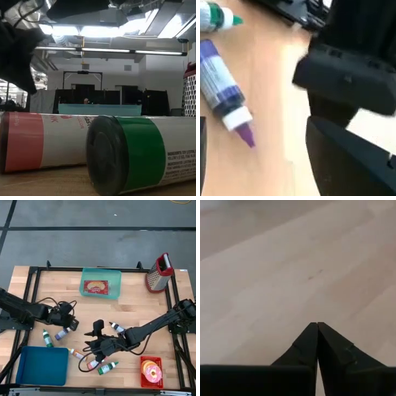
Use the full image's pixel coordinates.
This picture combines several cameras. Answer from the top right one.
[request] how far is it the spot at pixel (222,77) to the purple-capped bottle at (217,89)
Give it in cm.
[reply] 1.4 cm
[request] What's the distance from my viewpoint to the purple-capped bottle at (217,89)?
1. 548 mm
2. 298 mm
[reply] 2. 298 mm
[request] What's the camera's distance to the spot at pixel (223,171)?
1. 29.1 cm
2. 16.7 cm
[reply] 1. 29.1 cm
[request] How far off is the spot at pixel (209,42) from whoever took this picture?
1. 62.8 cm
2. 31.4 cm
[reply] 2. 31.4 cm
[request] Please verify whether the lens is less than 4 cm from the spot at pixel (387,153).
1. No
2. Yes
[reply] 1. No
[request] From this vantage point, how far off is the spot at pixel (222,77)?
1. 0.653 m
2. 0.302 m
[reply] 2. 0.302 m
